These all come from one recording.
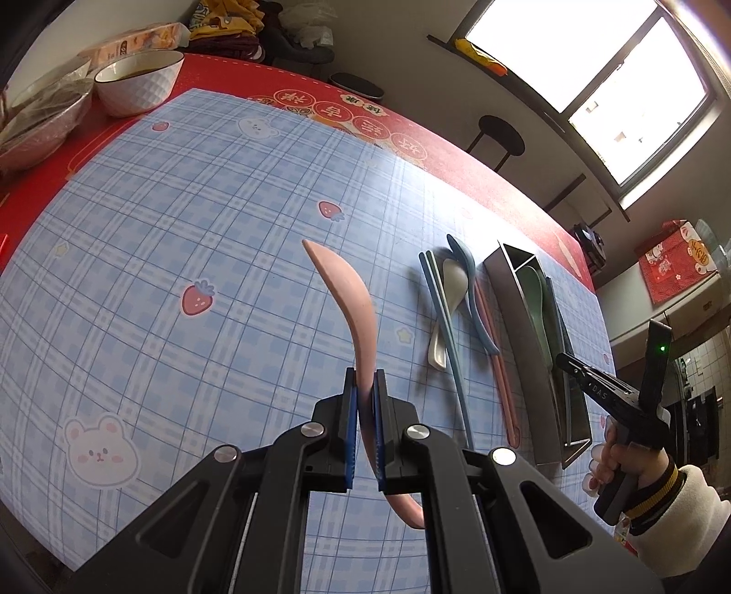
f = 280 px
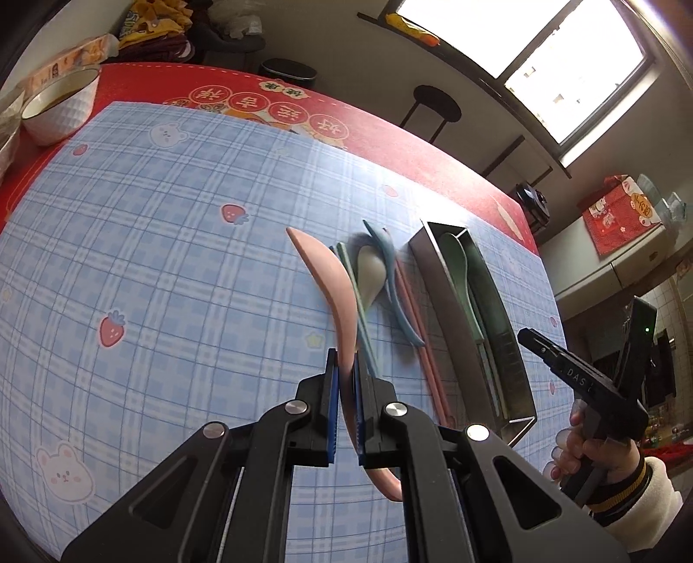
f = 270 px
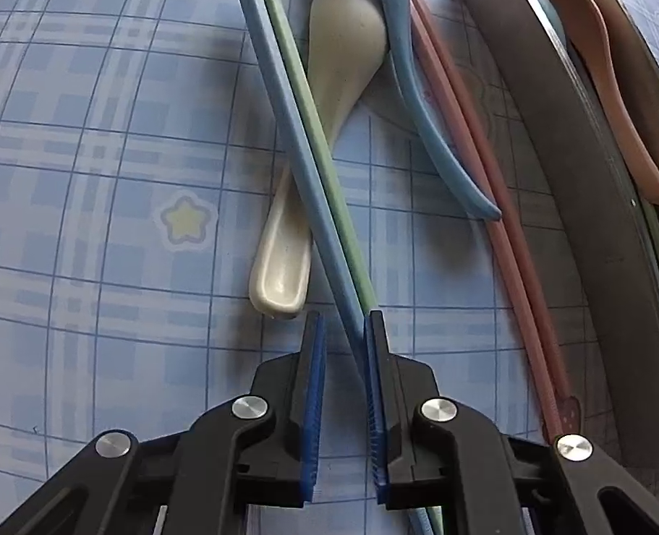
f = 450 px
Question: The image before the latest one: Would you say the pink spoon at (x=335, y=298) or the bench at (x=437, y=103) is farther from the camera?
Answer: The bench.

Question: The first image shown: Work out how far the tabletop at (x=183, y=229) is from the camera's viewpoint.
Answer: 0.201m.

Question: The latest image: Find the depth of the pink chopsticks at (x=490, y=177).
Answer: 0.165m.

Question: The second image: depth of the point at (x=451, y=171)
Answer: 0.513m.

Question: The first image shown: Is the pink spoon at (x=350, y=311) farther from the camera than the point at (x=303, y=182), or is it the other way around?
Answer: The point at (x=303, y=182).

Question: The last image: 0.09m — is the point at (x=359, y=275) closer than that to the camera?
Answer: No.

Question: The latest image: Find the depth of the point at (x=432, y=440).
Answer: 0.077m.

